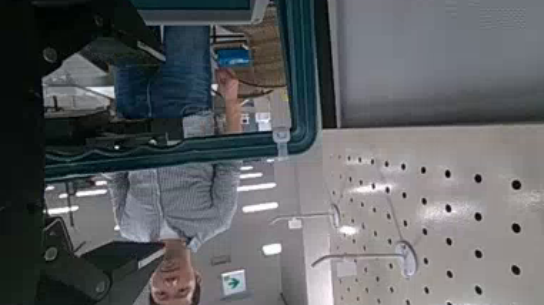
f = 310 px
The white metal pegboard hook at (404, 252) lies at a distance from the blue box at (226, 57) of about 1910 mm.
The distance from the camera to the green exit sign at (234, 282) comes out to 3119 mm.
